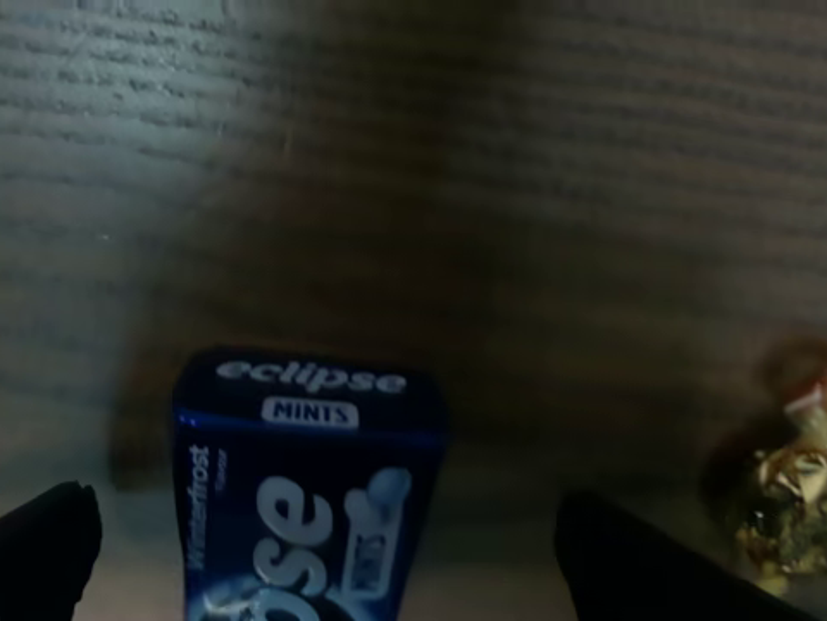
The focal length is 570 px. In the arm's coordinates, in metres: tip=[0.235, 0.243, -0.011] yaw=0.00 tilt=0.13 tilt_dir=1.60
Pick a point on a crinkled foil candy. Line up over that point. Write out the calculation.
Crinkled foil candy: at (802, 492)
Spot straight below the gripper: (334, 489)
Gap right in the image ≈ 0.076 m
Gap up in the image ≈ 0.006 m
Image right, in the arm's axes = (cos(yaw), sin(yaw)) = (cos(0.00), sin(0.00)) = (1.000, 0.000)
Image up, in the arm's axes = (-sin(yaw), cos(yaw)) = (0.000, 1.000)
Move = gap right · image right + gap up · image up = 0.076 · (1.000, 0.000) + 0.006 · (0.000, 1.000) = (0.076, 0.006) m
New position = tip + move = (0.235, 0.243) + (0.076, 0.006) = (0.311, 0.249) m
Length of the move = √(0.076² + 0.006²) = 0.076 m
Lined up before moving (within 0.02 m)? 0.076 ≥ 0.02, so no
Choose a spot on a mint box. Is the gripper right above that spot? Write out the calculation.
Mint box: at (309, 466)
Spot straight below the gripper: (334, 489)
Gap right in the image ≈ -0.004 m
Gap up in the image ≈ 0.019 m
Image right, in the arm's axes = (cos(yaw), sin(yaw)) = (cos(0.00), sin(0.00)) = (1.000, 0.000)
Image up, in the arm's axes = (-sin(yaw), cos(yaw)) = (0.000, 1.000)
Move = gap right · image right + gap up · image up = -0.004 · (1.000, 0.000) + 0.019 · (0.000, 1.000) = (-0.004, 0.019) m
New position = tip + move = (0.235, 0.243) + (-0.004, 0.019) = (0.231, 0.262) m
Length of the move = √((-0.004)² + 0.019²) = 0.019 m
Lined up (within 0.02 m)? 0.019 < 0.02, so yes
